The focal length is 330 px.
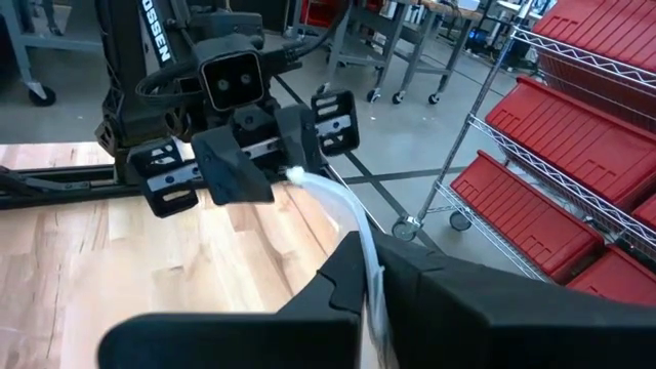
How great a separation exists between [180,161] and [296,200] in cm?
41.0

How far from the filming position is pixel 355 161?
90.59 inches

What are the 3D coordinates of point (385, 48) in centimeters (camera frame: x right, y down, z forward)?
(55.1, -134.8, 324.2)

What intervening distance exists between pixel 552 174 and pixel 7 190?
131.8 cm

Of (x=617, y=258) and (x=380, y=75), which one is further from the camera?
(x=380, y=75)

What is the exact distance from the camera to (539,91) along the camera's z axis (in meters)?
1.185

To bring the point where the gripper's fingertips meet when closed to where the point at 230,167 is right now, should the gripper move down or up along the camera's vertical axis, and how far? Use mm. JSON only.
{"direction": "up", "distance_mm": 32}

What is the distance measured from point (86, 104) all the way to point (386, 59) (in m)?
2.523

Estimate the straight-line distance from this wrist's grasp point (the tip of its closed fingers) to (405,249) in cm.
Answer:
2.8

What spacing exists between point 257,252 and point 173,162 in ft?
0.996

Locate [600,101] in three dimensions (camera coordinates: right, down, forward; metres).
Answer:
(0.907, -0.283, 1.103)

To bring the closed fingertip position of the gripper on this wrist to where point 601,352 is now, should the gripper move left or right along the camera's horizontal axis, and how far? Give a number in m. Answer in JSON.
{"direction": "right", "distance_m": 0.018}

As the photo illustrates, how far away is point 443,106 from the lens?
3749 millimetres

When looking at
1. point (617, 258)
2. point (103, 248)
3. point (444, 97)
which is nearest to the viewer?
point (103, 248)

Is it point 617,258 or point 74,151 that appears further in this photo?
point 617,258

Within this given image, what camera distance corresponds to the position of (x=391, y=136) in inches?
108.55

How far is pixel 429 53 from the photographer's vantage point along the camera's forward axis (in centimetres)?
410.0

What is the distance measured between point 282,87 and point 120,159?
2.726m

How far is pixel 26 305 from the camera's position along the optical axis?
0.383m

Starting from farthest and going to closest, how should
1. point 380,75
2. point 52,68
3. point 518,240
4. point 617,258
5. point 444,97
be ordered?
point 444,97 → point 380,75 → point 52,68 → point 518,240 → point 617,258

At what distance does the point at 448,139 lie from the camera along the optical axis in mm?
2987

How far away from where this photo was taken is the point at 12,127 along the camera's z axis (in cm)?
174.4

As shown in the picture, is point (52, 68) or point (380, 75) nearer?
point (52, 68)

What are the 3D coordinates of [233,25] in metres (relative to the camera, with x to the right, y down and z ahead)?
(-0.086, -0.144, 0.295)

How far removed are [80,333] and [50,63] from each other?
293.4cm

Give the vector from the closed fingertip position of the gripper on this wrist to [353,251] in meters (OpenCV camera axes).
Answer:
(-0.004, -0.001, -0.022)

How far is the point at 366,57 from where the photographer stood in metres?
3.271
